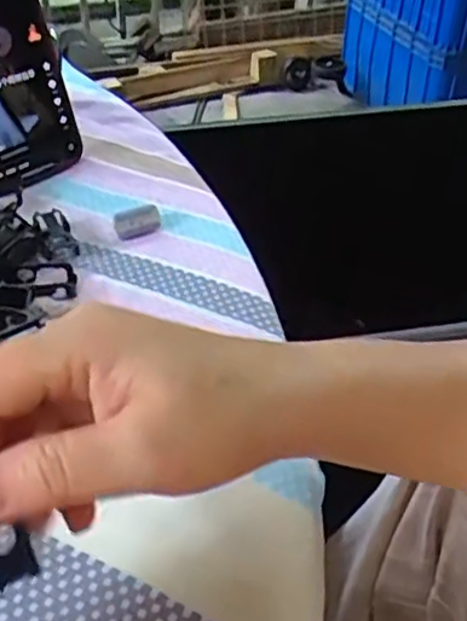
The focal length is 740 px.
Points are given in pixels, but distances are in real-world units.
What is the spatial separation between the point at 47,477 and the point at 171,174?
31.3 centimetres

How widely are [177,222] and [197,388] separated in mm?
244

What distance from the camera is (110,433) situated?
0.206 metres

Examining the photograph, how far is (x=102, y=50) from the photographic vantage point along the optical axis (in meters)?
2.655

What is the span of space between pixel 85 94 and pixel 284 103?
2061mm

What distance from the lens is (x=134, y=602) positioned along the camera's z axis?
26.5 centimetres

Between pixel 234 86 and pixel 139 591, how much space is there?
233.8cm

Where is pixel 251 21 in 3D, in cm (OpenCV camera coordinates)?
(6.6, -108.3, 271.3)

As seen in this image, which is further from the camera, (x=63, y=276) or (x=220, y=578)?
(x=63, y=276)

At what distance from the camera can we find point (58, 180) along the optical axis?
18.48 inches

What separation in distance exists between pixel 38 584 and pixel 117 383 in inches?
3.89

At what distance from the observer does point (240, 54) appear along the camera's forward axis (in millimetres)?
2509

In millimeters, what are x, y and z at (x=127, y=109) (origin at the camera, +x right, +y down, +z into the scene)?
(-80, -151, 547)

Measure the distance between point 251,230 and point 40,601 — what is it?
92.0cm

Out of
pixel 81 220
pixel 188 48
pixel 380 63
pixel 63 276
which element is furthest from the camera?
pixel 188 48

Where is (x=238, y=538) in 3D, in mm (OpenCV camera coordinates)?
(2, 86, 287)

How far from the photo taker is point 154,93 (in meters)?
2.422

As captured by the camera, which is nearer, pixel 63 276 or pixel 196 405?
pixel 196 405

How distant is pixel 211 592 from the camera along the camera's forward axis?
0.268 metres

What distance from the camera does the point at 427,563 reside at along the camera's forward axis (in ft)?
1.444

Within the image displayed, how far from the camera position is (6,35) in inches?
17.30

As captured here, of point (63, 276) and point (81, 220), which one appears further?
point (81, 220)

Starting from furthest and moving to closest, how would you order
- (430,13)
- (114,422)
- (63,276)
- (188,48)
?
(188,48)
(430,13)
(63,276)
(114,422)
